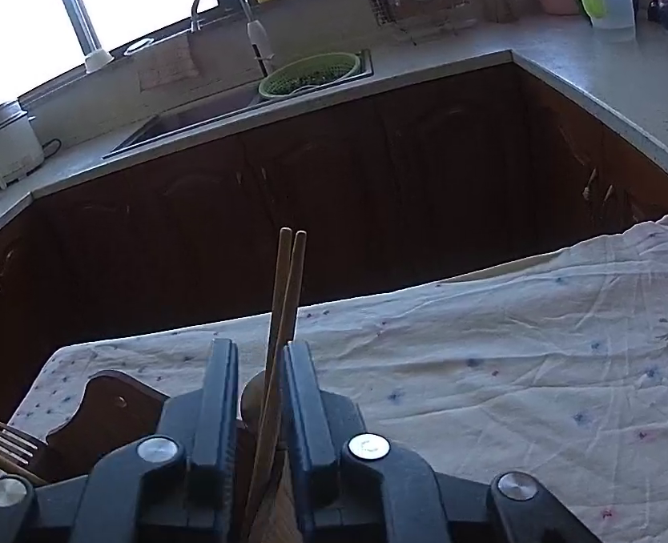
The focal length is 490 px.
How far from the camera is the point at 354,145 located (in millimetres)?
1210

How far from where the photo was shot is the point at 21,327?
121.0 cm

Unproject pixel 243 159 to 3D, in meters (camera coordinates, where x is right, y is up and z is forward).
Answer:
(-0.233, 0.289, 1.240)

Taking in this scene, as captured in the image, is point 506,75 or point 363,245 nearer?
point 506,75

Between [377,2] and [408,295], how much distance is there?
3.849 feet

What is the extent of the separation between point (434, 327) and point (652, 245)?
0.808 ft

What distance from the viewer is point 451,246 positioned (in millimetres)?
1350

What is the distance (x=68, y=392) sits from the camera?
1.649 feet

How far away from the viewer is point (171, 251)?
55.39 inches

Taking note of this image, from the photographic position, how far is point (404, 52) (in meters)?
1.288

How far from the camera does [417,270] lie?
1.402 metres

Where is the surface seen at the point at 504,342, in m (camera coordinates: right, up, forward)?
(0.147, -0.062, 0.404)

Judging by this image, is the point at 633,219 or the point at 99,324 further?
the point at 99,324

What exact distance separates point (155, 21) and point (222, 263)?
110.3 cm

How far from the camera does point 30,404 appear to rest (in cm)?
49.7

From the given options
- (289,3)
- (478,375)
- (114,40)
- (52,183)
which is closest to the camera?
(478,375)

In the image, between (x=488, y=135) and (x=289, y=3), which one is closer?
(x=488, y=135)

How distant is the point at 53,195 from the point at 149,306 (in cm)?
48.1

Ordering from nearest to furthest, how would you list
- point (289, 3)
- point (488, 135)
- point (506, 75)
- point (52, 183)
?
point (506, 75), point (488, 135), point (52, 183), point (289, 3)

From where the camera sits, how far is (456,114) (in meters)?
1.146

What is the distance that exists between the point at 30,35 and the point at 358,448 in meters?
2.380

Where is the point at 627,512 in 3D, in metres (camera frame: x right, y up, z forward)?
(0.193, -0.154, 0.246)

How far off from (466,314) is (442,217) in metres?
0.897
